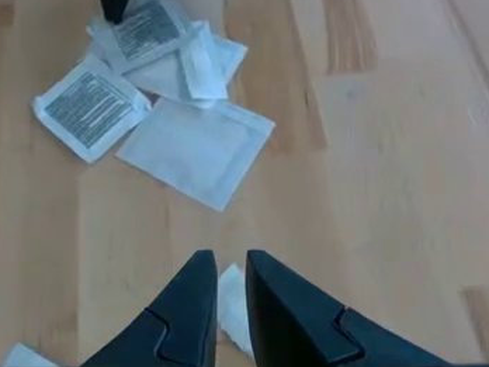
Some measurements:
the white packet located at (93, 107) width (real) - 49 millimeters
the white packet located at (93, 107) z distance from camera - 257 millimeters
